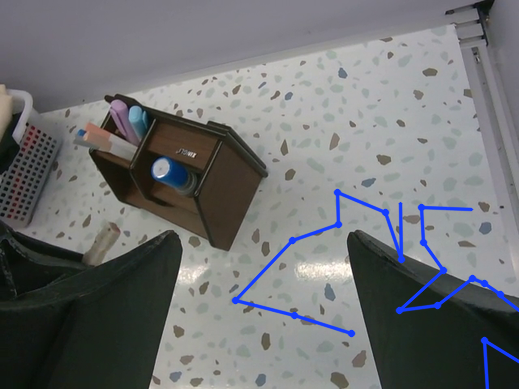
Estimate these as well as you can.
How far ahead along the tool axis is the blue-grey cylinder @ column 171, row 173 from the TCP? 16.2 cm
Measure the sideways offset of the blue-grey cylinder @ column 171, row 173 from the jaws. left 10.2 cm
